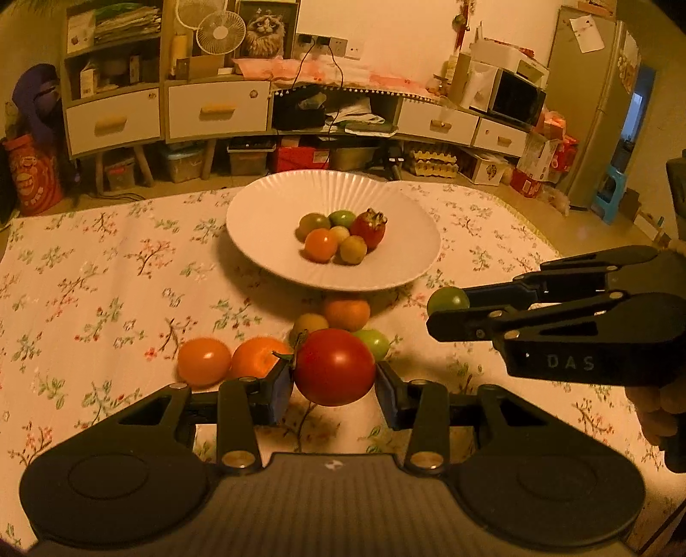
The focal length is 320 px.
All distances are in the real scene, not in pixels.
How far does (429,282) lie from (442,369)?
93mm

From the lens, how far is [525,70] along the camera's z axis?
959mm

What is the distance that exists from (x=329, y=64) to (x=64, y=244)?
1026 mm

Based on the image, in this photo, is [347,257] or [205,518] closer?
[205,518]

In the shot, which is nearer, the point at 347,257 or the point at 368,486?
the point at 368,486

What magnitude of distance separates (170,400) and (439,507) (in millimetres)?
75

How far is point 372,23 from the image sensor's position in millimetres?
905

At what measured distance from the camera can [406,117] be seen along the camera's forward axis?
1018 millimetres

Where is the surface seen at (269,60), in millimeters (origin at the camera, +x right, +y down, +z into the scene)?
(-210, -771, 835)

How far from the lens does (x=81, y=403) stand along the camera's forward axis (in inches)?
5.49

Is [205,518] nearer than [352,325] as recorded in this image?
Yes

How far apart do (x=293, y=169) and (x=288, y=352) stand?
98.5cm

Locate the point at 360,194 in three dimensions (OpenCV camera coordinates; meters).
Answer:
(0.028, -0.101, 0.316)

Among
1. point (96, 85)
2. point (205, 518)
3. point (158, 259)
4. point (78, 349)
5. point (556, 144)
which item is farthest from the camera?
point (556, 144)

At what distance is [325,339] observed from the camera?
122 millimetres

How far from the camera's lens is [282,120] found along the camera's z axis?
0.895m

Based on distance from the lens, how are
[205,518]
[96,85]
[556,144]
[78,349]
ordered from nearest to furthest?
[205,518] → [78,349] → [96,85] → [556,144]

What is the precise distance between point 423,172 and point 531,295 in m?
1.227

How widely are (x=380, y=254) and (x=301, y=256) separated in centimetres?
6.6

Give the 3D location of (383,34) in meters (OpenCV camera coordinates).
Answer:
(0.200, -1.030, 0.949)

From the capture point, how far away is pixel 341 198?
31.3 centimetres

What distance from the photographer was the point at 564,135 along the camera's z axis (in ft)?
3.833

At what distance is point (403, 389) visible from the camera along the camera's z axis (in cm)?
10.2
